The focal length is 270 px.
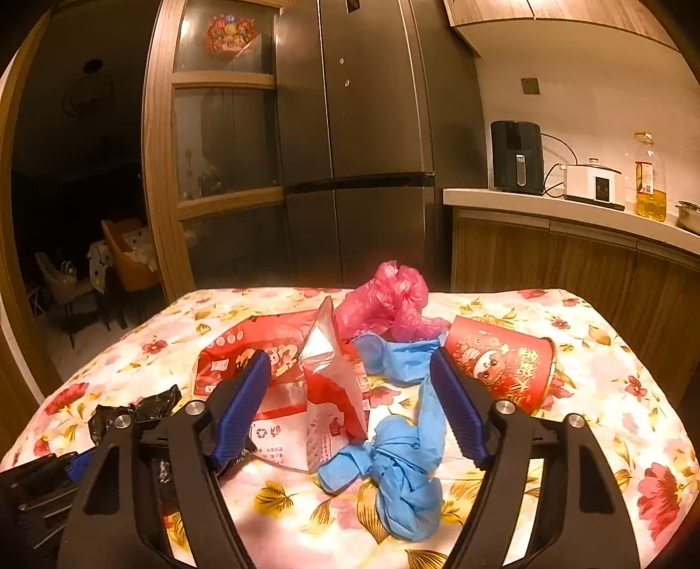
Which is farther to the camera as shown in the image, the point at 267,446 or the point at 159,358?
the point at 159,358

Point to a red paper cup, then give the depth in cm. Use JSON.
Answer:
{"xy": [503, 363], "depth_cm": 15.7}

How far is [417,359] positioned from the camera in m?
0.244

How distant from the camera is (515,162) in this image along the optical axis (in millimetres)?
813

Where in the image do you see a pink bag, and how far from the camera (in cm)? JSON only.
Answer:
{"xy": [390, 302], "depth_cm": 26.8}

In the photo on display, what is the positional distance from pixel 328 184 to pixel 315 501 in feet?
3.270

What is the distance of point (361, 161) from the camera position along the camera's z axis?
0.828 meters

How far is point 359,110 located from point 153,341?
0.858 metres

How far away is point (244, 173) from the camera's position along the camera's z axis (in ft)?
3.704

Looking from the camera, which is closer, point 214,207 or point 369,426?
point 369,426

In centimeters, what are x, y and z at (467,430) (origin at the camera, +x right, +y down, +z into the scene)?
(3.7, 4.5, 7.0)

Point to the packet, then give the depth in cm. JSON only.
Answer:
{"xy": [280, 377], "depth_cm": 17.9}

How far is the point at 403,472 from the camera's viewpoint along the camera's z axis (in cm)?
12.3

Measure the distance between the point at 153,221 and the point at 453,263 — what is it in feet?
3.711

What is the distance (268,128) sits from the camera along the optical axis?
45.16 inches

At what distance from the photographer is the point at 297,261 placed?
4.174 feet

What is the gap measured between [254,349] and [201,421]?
0.450ft

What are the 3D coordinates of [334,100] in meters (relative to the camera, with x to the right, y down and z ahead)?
(-0.053, -0.668, 0.807)

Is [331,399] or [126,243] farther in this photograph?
[126,243]

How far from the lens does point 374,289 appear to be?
0.925 ft
